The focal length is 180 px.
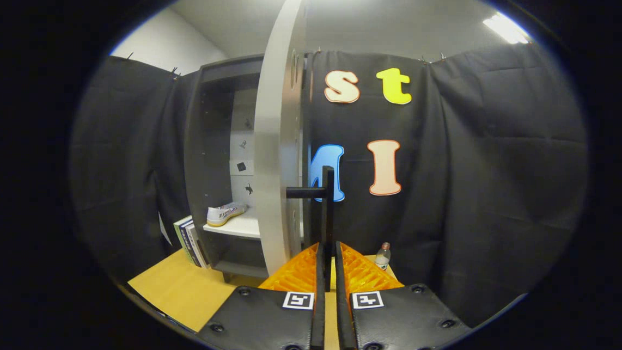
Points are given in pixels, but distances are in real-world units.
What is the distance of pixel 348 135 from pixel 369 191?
0.42 m

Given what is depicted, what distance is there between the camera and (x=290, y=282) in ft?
0.28

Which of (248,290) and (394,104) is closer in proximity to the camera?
(248,290)

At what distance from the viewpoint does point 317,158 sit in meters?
1.08

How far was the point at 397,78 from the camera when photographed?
968 mm

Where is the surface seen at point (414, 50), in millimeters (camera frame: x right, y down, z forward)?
(795, -1168, 905)

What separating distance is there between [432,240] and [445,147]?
2.532 feet

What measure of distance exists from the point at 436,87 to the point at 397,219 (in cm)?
112.8

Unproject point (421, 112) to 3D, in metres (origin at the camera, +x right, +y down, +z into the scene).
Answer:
(0.737, -0.493, 0.970)

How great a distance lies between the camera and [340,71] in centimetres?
100.8

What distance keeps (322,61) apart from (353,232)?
53.84 inches

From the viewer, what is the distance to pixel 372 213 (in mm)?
1089

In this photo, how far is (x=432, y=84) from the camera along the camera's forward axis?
2.951 feet

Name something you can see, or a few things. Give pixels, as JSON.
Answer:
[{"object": "small bottle", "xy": [382, 256]}, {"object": "door handle", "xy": [325, 210]}, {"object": "dark shoe cabinet", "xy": [217, 112]}, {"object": "light shelf", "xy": [238, 226]}, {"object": "yellow table", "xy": [178, 292]}, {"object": "cabinet door", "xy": [279, 151]}]

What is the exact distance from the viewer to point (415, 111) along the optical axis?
97.8 centimetres

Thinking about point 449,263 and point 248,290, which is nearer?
point 248,290

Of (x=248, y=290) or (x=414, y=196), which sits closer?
(x=248, y=290)

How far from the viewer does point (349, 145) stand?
1062 mm
